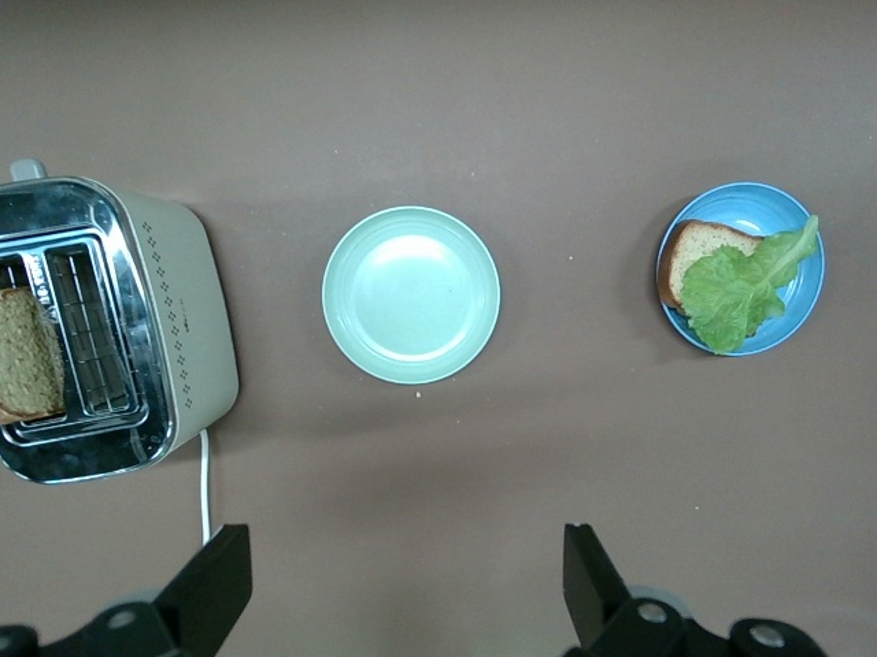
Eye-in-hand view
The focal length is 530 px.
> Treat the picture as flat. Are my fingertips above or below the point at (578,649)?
above
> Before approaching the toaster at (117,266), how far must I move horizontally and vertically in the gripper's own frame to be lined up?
left: 25.1 cm, then up: 9.4 cm
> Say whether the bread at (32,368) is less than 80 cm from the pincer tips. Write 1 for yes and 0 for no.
1
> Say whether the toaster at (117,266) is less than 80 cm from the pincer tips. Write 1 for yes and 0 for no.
1
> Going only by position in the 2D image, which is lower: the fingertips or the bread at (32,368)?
the fingertips
